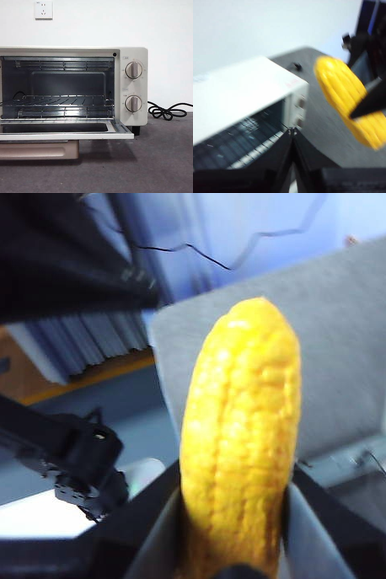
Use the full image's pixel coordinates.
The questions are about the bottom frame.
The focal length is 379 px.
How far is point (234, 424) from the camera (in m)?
0.097
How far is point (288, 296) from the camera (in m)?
0.736
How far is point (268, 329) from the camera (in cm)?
10.1
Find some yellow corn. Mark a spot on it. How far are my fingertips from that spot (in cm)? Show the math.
Where the fingertips would meet: pixel (234, 467), depth ~ 13.4 cm
Yellow corn: pixel (240, 428), depth ~ 9.6 cm
Ahead = object depth - fingertip depth = 9.6 - 13.4 = -3.8 cm
Right of the fingertips ~ 0.2 cm
Down from the fingertips ~ -1.7 cm
Total distance = sqrt(ahead**2 + right**2 + down**2) = sqrt((-3.8)**2 + 0.2**2 + (-1.7)**2) = 4.2 cm
